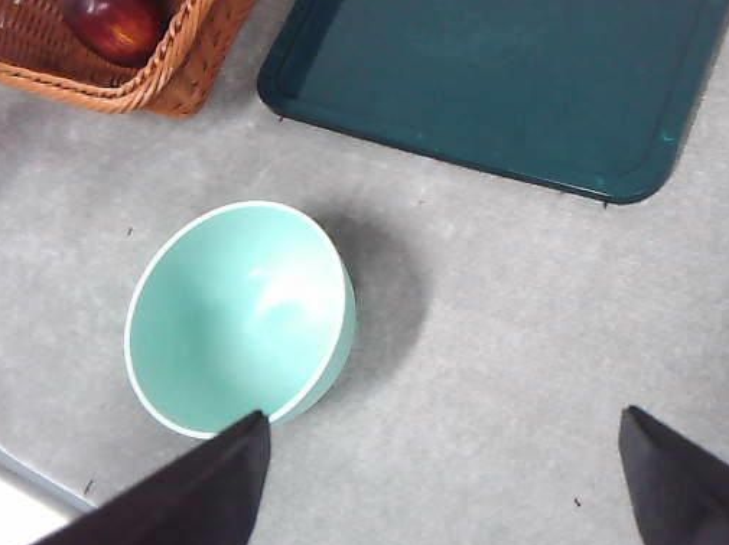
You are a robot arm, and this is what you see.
- How far am I from the teal bowl at 238,316, measured at the fingertips?
- 11.1 in.
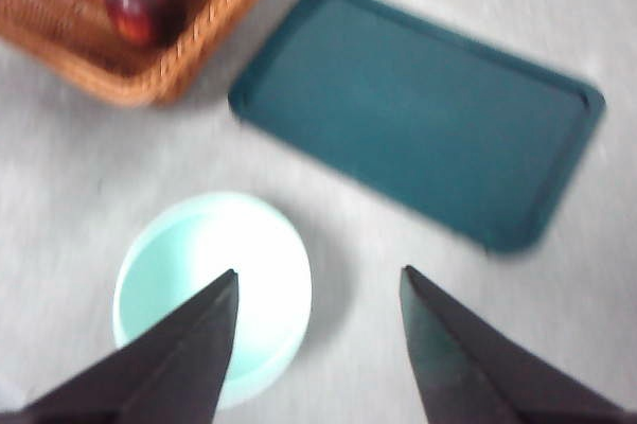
- How far am I from the teal bowl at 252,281, measured at the fingertips?
- 9.1 in.
